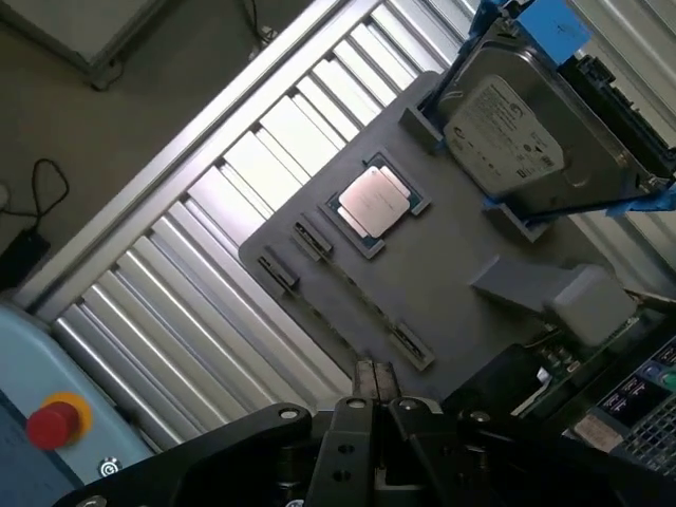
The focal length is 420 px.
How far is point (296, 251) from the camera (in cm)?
32.1
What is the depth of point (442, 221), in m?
0.318
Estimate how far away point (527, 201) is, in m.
0.266
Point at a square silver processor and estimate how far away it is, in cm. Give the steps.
Location: (374, 201)
Edge pixels: (350, 226), (397, 178)
Apparent size = √((397 − 350)² + (226 − 178)²) = 67 px
Physical size ≈ 4.9 cm
Depth = focal length × physical size / apparent size = 420 × 4.9 / 67 = 30.7 cm
